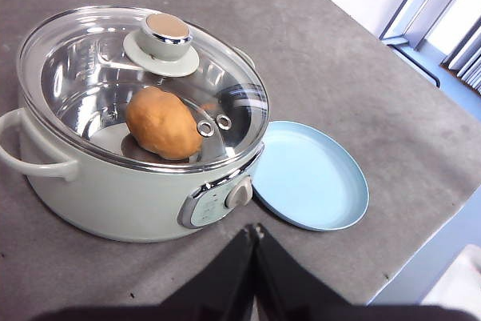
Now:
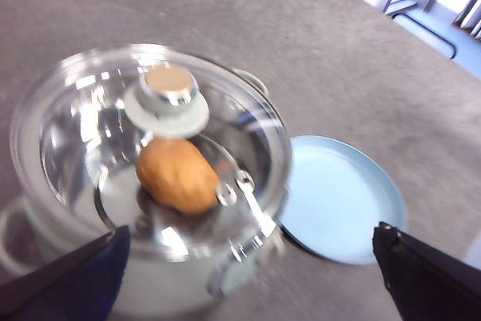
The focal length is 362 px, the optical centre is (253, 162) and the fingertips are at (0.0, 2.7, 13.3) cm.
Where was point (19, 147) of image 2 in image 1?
[25, 66]
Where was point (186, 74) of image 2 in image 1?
[184, 26]
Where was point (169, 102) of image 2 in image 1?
[165, 41]
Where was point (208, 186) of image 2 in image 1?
[190, 135]
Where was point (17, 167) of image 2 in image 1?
[21, 81]
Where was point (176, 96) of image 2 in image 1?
[172, 40]
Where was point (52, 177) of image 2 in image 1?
[50, 99]
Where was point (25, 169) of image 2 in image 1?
[28, 84]
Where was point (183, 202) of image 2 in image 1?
[165, 144]
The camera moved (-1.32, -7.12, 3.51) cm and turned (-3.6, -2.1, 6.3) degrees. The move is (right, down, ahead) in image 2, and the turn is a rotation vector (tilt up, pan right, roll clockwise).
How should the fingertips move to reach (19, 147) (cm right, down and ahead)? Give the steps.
Match in image 1: (25, 66)
Lens distortion: small
Corrected for the turn = (25, 66) rotated by (3.6, 2.1, -6.3) degrees = (29, 69)
Disparity in y = 69 − 147 = -78 px
Pixels from centre = 69 − 162 = -93 px
Depth = (focal length × move down − pixels from centre × move ahead) ÷ disparity = (362 × (-7.12) − (-93) × 3.51) ÷ (-78) = (-2577.44 − (-326.43)) ÷ (-78) = -2251.01 ÷ (-78) = 28.9 cm
Right of the camera = (x − centre x) × depth ÷ focal length = (19 − 253) × 28.9 ÷ 362 = -18.7 cm
Down from the camera = (y − centre y) × depth ÷ focal length = (147 − 162) × 28.9 ÷ 362 = -1.2 cm
From the fingertips = (right, down, depth) − fingertips = (-18.7, -1.2, 28.9) − (0.0, 2.7, 13.3) = (-18.7, -3.9, 15.6) cm
Would closing now pinch that exact spot? no
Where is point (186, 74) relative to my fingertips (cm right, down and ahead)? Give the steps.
Match in image 1: (184, 26)
Lens distortion: small
Corrected for the turn = (184, 26) rotated by (3.6, 2.1, -6.3) degrees = (180, 8)
Disparity in y = 8 − 74 = -66 px
Pixels from centre = 8 − 162 = -154 px
Depth = (focal length × move down − pixels from centre × move ahead) ÷ disparity = (362 × (-7.12) − (-154) × 3.51) ÷ (-66) = (-2577.44 − (-540.54)) ÷ (-66) = -2036.9 ÷ (-66) = 30.9 cm
Right of the camera = (x − centre x) × depth ÷ focal length = (186 − 253) × 30.9 ÷ 362 = -5.7 cm
Down from the camera = (y − centre y) × depth ÷ focal length = (74 − 162) × 30.9 ÷ 362 = -7.5 cm
From the fingertips = (right, down, depth) − fingertips = (-5.7, -7.5, 30.9) − (0.0, 2.7, 13.3) = (-5.7, -10.2, 17.6) cm
Would closing now pinch that exact spot? no
